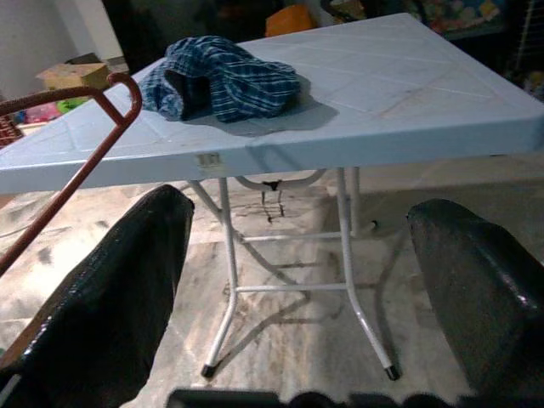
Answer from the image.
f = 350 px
[request] Which of these two is further from the camera: the surface at (244, 340), the surface at (235, 169)?
Options: the surface at (244, 340) | the surface at (235, 169)
[reply] the surface at (244, 340)
[request] The surface at (230, 139): less than 0.8 metres from camera?
Options: No | Yes
[reply] Yes
[request] Camera distance of the surface at (259, 125)?
Options: 0.731 metres | 1.169 metres | 0.457 metres
[reply] 0.457 metres
[request] Please report the distance between the lens and the surface at (495, 111).
Options: 0.375 metres | 0.178 metres
[reply] 0.375 metres
[request] please estimate depth for the surface at (144, 361)
Options: 0.034 metres | 0.072 metres
[reply] 0.072 metres
